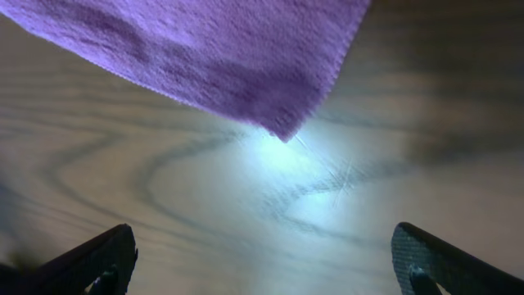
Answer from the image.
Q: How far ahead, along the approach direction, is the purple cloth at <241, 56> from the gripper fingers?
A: ~4.6 centimeters
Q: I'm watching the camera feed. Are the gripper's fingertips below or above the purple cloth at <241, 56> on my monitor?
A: below
